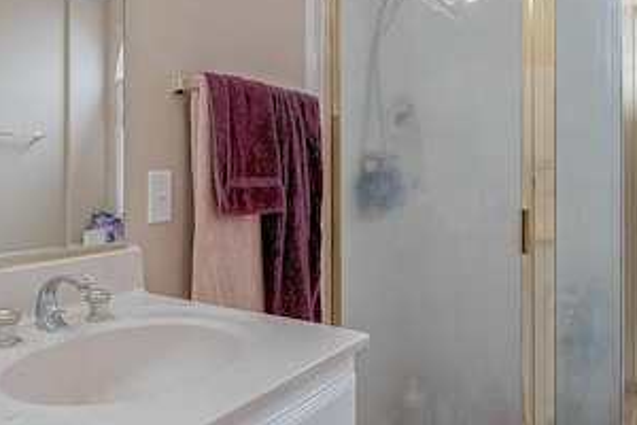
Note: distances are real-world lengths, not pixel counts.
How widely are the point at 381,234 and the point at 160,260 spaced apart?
901 millimetres

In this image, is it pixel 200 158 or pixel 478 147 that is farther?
pixel 478 147

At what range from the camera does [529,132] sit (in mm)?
1812

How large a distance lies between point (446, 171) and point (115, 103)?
1094 mm

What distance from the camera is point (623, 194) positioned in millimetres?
1711

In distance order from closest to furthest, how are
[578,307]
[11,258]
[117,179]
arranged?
1. [11,258]
2. [117,179]
3. [578,307]

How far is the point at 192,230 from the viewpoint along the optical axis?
4.85ft

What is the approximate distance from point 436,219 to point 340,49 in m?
0.61

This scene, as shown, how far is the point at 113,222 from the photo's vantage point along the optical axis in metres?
1.25

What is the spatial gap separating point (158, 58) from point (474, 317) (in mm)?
1211

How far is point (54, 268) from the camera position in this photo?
1099 mm

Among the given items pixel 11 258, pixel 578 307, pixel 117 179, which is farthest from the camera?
pixel 578 307

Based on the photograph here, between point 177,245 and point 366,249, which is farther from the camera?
point 366,249

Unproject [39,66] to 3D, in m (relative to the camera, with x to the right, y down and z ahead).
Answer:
(-0.54, -0.28, 1.09)

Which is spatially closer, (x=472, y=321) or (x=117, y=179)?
(x=117, y=179)

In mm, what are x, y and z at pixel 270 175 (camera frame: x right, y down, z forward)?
(-125, -94, 1524)

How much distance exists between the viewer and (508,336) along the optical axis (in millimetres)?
1912

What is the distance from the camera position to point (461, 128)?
1.94m

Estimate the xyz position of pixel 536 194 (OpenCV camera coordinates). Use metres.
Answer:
(0.56, -0.06, 1.81)

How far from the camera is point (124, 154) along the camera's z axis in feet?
4.15

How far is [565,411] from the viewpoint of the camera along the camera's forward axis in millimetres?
1826

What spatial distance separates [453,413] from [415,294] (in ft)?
1.18

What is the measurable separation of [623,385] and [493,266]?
15.8 inches
